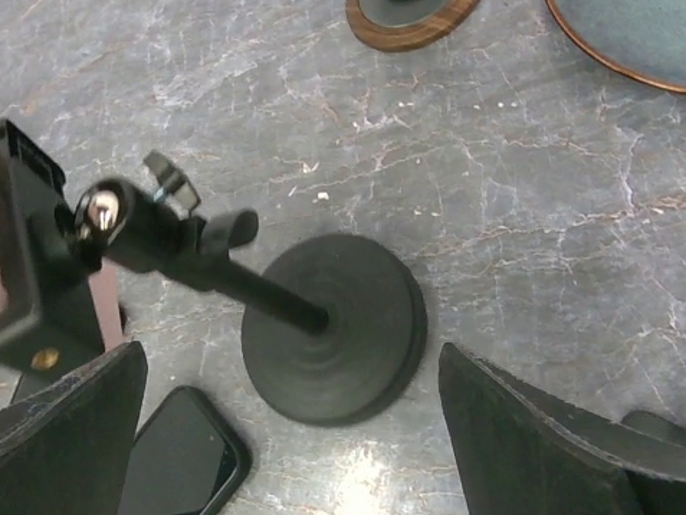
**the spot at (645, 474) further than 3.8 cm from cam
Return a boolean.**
True

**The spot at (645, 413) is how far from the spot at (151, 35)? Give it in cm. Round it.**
About 46 cm

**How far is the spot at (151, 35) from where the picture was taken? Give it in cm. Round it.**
About 48 cm

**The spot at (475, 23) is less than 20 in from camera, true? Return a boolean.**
True

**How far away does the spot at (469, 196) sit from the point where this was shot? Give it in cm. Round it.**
About 32 cm

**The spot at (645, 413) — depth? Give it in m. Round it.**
About 0.25 m

